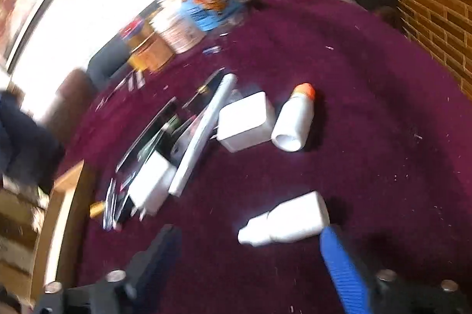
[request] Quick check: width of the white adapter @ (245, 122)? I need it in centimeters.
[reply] 6.0 cm.
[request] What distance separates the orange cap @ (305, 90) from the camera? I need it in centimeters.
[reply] 20.5 cm.
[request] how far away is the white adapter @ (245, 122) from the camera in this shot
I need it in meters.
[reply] 0.213 m.
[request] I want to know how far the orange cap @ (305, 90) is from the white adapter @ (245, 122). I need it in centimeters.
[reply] 6.2 cm.
